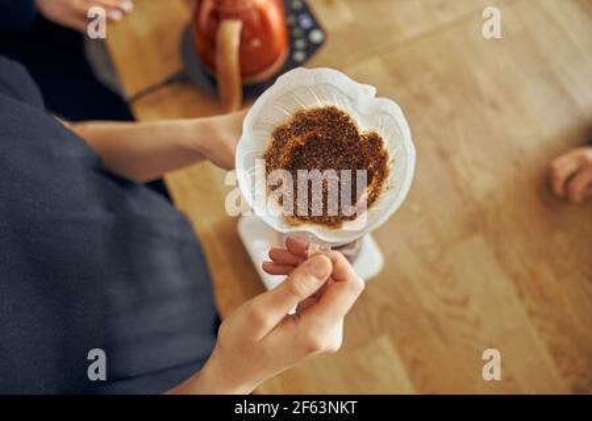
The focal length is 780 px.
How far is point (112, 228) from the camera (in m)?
0.701
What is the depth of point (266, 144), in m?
0.569
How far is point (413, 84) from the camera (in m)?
0.865
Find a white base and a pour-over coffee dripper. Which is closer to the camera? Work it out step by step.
White base: pixel (272, 238), depth ≈ 76.4 cm
Pour-over coffee dripper: pixel (362, 113), depth ≈ 56.2 cm
Compare the depths: 56.2 < 76.4
Answer: pour-over coffee dripper
